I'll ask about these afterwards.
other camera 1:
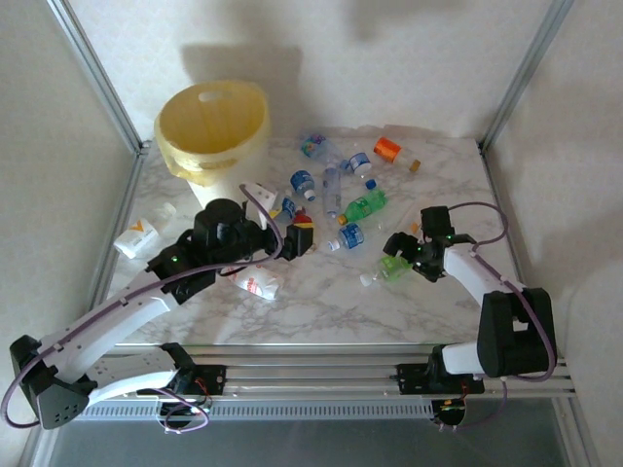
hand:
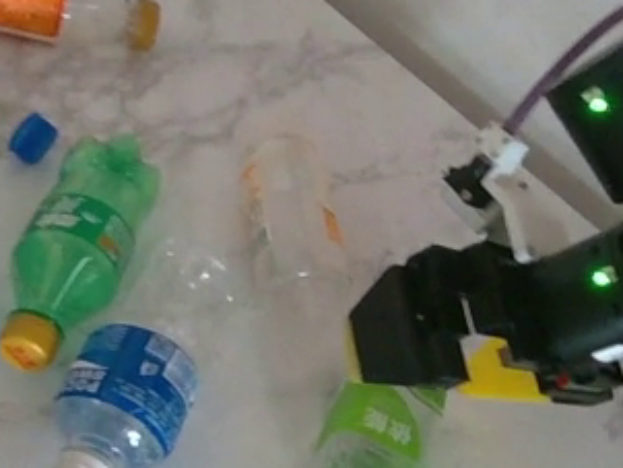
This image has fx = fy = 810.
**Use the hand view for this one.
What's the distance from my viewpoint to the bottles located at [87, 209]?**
I'd estimate 44.6 cm.

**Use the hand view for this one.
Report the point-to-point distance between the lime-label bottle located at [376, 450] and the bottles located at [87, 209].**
Best guess: 20.1 cm.

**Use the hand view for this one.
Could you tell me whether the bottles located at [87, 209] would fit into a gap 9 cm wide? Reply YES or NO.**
YES

